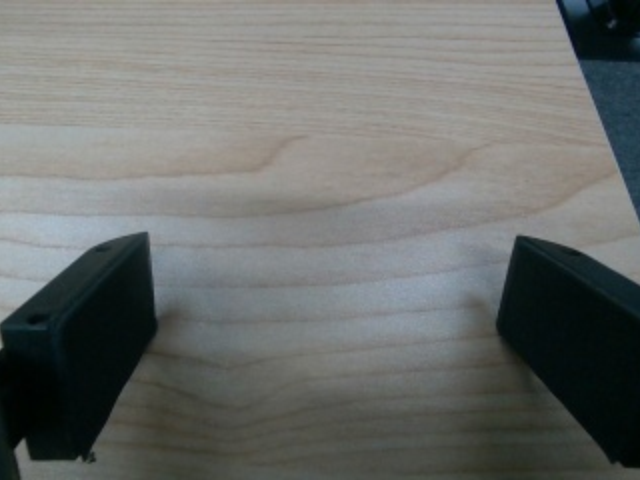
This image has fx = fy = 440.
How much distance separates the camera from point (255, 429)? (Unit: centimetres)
9.2
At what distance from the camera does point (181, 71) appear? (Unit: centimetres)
13.7
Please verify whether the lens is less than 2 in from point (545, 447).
No
